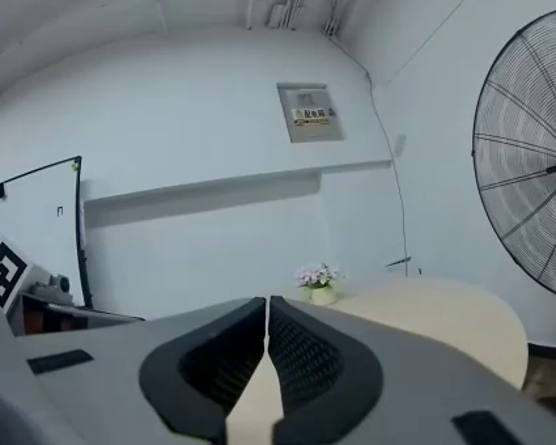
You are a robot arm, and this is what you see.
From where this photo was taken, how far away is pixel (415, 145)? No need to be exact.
1.3m

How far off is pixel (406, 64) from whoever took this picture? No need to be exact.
1.1m

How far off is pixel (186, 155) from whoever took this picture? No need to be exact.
1.2m

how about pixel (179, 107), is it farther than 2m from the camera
nope

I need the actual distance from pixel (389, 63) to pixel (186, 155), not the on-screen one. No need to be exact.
1.8m

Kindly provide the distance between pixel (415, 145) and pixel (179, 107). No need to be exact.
1.8m

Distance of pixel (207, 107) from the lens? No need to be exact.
1.2m

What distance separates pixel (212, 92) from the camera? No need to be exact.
1.3m

